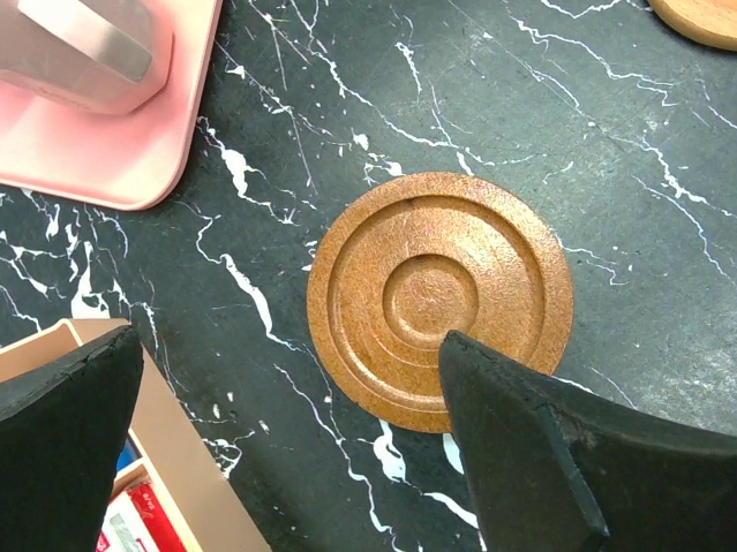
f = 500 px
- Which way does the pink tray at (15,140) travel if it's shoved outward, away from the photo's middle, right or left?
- Left
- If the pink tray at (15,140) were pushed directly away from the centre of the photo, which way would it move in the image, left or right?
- Left
